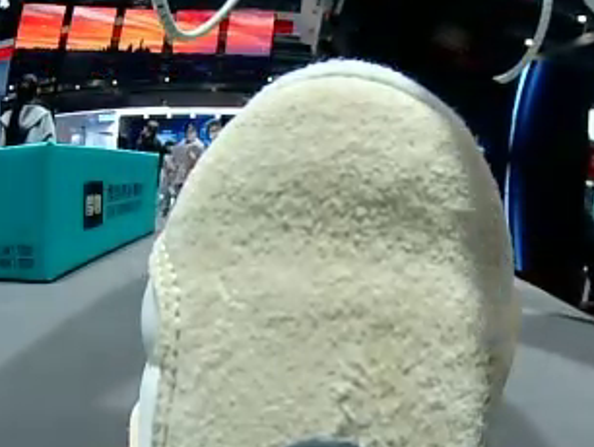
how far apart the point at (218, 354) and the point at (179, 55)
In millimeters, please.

5401 mm

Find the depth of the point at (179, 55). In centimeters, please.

476.2 cm

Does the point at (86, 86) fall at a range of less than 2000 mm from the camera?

no

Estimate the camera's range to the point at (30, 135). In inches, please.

93.7 in

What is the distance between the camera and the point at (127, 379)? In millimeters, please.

197 mm

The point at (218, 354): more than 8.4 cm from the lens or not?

no

